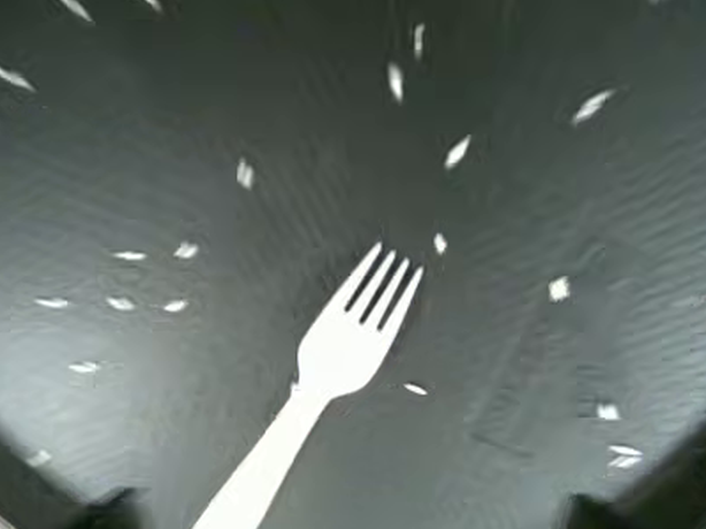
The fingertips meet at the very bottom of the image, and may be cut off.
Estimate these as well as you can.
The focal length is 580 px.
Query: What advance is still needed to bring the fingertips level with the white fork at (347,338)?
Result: 0.110 m
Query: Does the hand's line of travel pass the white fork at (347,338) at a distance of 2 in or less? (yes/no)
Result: yes
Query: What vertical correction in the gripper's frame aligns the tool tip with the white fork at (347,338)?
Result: down: 0.023 m
